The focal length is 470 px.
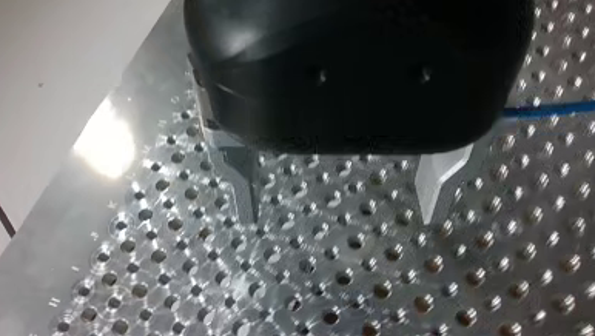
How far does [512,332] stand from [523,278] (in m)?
0.027

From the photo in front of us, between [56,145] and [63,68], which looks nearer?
[56,145]

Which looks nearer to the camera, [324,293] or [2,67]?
[324,293]

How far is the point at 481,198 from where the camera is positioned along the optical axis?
24.5 centimetres

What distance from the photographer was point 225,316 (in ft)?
0.765

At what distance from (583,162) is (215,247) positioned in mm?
201

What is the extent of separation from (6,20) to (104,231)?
162.9 cm

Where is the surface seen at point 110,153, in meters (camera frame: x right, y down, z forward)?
(-0.117, -0.009, 0.297)

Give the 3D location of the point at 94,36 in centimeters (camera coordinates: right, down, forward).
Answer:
(-62.3, -40.5, 147.0)

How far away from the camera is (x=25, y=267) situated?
265 millimetres

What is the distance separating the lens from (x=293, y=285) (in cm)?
23.6

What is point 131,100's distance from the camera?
0.316 metres

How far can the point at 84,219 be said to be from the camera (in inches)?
10.82

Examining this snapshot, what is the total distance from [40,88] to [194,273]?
136.7cm

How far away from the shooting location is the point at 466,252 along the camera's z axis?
0.232 m

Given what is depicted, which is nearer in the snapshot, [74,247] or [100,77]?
[74,247]

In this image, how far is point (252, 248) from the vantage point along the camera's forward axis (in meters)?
0.250
